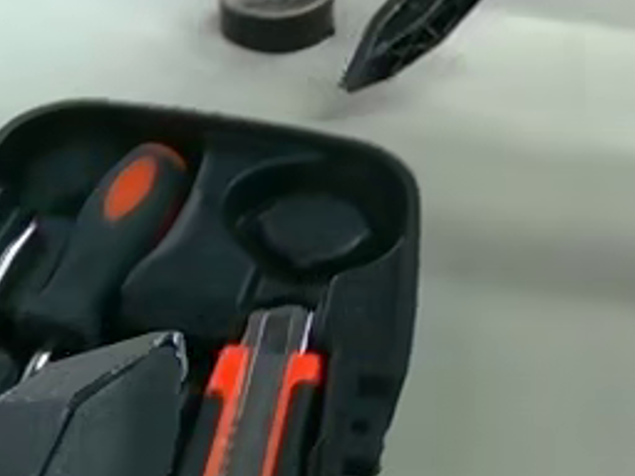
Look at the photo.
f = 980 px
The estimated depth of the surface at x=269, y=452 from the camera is 10 inches.
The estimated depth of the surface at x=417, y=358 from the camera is 12 inches.
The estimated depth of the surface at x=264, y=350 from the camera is 11 inches.
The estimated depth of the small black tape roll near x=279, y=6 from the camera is 16 inches.
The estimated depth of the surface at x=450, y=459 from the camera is 10 inches.
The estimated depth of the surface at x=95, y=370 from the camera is 3 inches.
